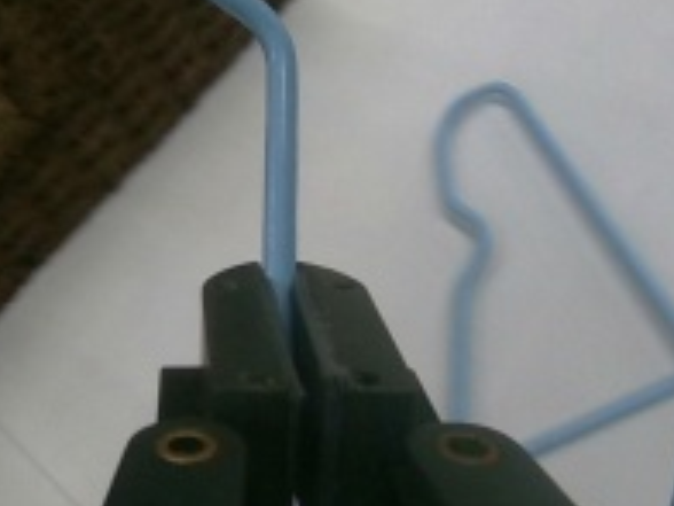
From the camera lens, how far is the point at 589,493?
21.9 centimetres

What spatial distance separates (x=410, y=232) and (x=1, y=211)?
6.24 inches

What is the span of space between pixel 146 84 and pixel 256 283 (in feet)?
0.77

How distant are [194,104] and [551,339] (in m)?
0.19

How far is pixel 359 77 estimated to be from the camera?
326mm

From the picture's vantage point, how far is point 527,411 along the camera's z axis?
0.23 m

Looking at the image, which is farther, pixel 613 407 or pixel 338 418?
pixel 613 407

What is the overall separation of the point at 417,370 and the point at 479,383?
1.9 centimetres

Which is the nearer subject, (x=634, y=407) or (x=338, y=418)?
(x=338, y=418)

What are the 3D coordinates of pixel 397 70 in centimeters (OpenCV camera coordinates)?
(2.3, -7.5, 32.3)

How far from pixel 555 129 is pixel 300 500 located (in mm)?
233

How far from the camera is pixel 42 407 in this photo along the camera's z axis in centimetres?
27.1

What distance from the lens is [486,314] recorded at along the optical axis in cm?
25.5

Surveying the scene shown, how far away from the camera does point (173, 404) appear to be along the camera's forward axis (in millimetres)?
84

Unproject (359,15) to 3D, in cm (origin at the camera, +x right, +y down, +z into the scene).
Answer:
(0.8, -10.6, 34.6)

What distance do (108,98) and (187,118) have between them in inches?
1.78

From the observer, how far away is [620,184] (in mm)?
271

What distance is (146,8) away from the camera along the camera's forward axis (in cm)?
29.4

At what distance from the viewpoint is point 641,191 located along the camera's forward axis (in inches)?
10.55

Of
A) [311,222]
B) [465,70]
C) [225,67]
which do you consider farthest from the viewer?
[225,67]

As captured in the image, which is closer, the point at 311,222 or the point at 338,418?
the point at 338,418

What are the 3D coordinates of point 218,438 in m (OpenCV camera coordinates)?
(-0.011, 0.018, 0.070)

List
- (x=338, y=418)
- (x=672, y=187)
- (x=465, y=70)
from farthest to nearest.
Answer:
1. (x=465, y=70)
2. (x=672, y=187)
3. (x=338, y=418)
